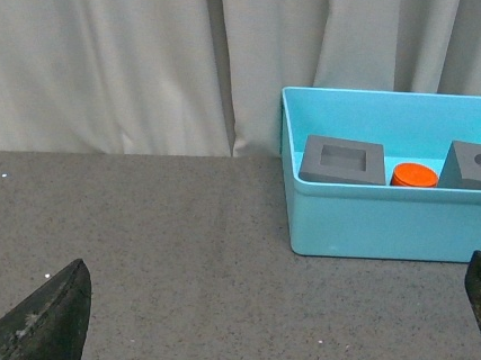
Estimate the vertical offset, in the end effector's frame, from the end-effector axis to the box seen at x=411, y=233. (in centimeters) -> 20.3 down
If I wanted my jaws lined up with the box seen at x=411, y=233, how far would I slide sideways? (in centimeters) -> 17.6 to the right
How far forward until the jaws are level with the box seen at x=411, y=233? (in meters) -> 0.296
